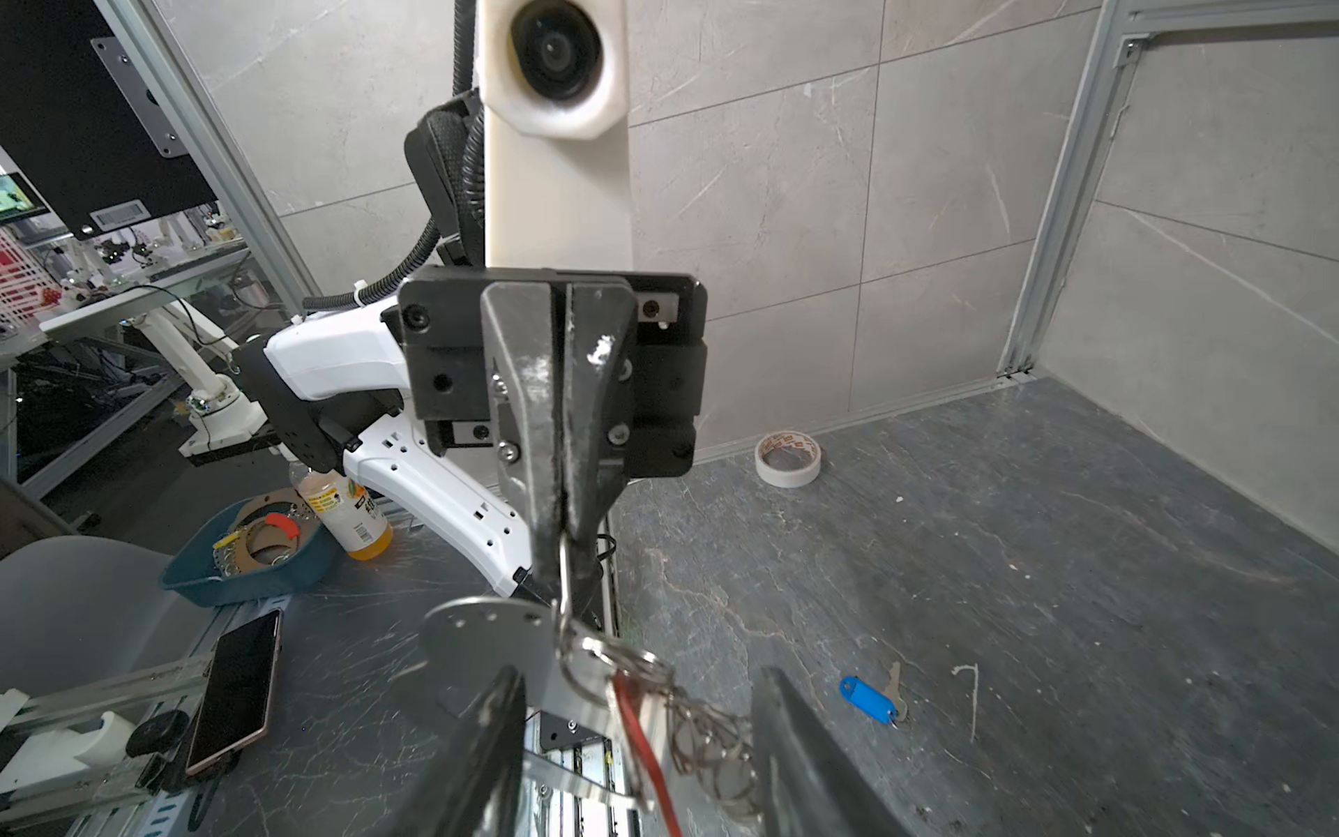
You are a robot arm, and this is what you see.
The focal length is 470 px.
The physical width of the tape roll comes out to 9.6cm.
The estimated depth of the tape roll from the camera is 68.9cm.
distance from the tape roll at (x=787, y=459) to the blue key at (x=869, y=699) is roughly 31.7cm
